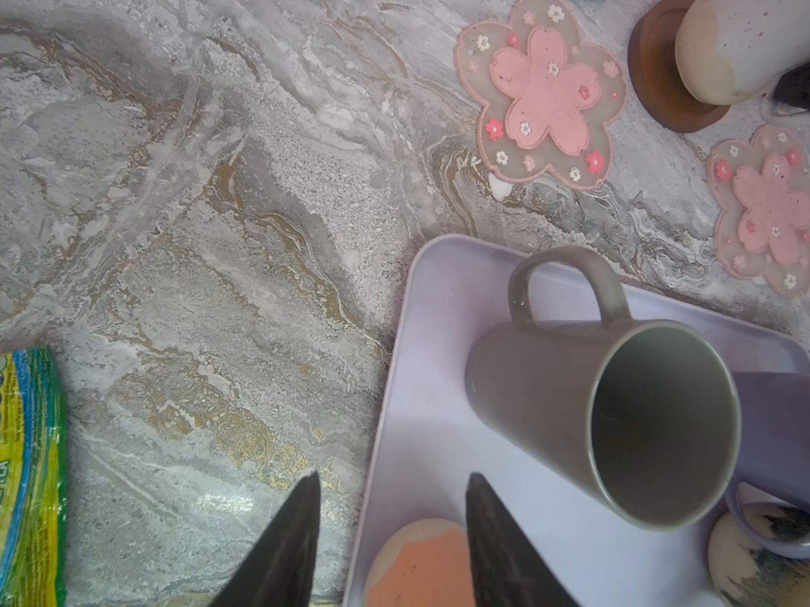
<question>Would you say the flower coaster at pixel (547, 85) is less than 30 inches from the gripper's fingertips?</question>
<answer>Yes</answer>
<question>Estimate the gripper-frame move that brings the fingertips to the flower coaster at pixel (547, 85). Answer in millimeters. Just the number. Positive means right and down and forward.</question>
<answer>+129, -108, +256</answer>
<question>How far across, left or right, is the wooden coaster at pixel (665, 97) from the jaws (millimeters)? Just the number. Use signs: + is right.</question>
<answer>+236</answer>
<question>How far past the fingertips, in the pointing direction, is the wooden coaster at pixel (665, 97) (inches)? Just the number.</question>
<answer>10.4</answer>
